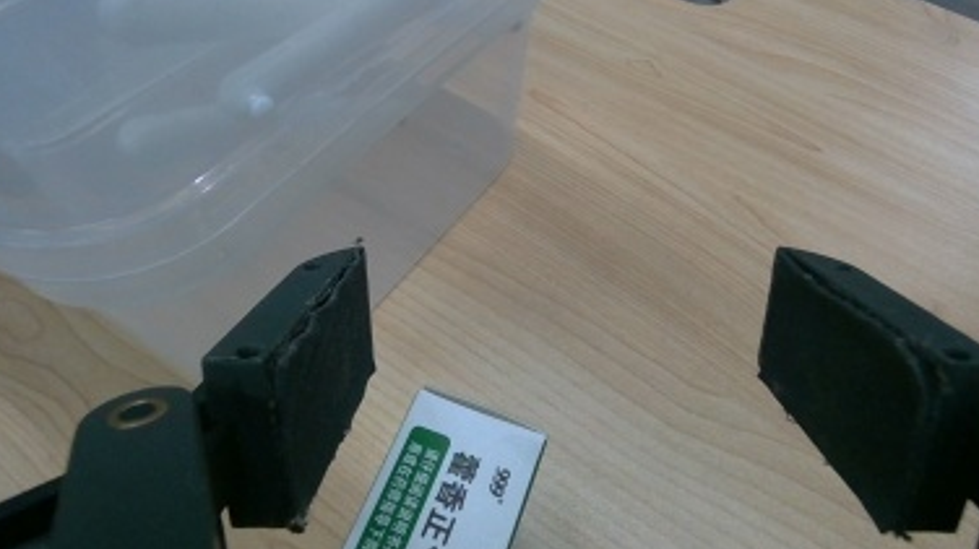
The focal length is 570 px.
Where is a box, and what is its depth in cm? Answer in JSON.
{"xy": [443, 508], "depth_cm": 10.1}
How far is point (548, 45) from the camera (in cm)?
32.0
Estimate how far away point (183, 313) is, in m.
0.14
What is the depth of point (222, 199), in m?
0.12
